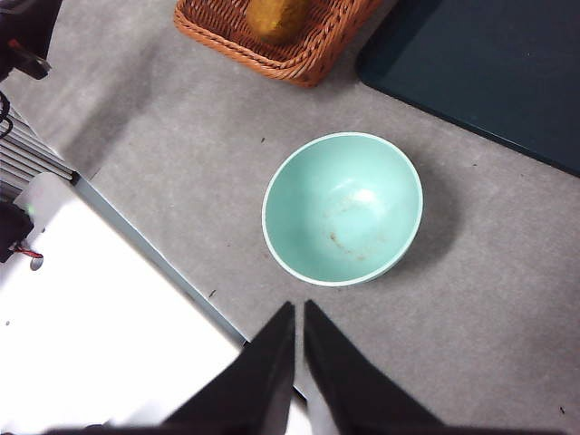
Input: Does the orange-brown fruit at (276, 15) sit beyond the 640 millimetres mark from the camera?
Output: No.
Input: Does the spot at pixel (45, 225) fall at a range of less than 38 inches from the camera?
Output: Yes.
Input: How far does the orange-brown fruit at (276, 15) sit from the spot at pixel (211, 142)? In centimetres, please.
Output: 14.1
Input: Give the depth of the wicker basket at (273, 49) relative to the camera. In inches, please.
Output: 17.2
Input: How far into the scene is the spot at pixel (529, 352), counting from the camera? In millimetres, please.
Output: 274
